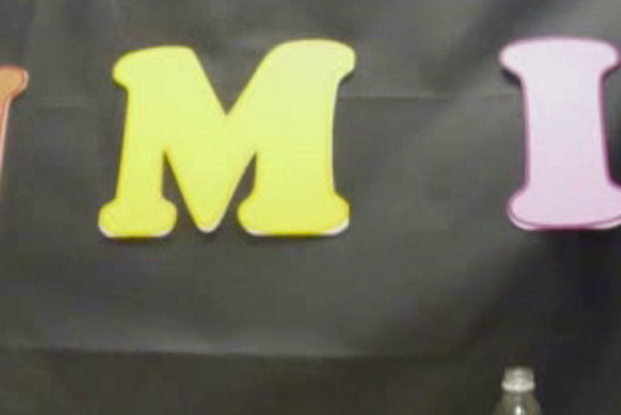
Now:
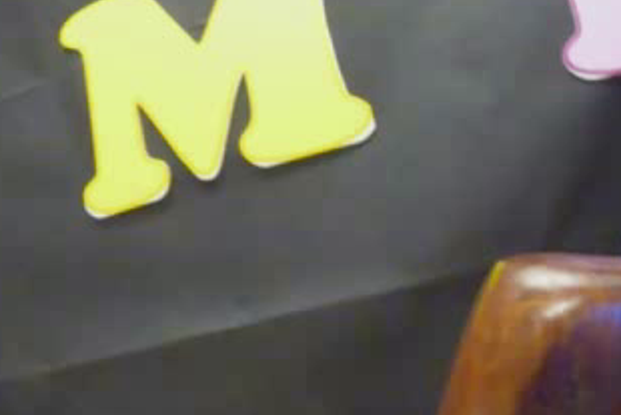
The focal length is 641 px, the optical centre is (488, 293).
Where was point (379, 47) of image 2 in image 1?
[369, 158]
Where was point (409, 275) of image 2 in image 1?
[343, 348]
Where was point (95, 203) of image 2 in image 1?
[107, 223]
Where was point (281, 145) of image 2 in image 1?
[270, 220]
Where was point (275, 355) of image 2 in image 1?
[219, 385]
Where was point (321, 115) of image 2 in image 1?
[308, 204]
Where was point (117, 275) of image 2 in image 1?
[108, 285]
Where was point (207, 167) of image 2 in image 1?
[207, 221]
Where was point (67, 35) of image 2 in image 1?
[119, 69]
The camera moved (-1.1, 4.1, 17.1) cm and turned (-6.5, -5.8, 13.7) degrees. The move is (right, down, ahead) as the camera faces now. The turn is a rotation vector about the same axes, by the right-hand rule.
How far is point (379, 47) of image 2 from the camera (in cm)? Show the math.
Match in image 1: (369, 158)
Lens distortion: too large to triangulate
Depth ≈ 63.8 cm
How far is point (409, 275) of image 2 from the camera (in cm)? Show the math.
Match in image 1: (343, 348)
Lens distortion: too large to triangulate
Depth ≈ 66.9 cm
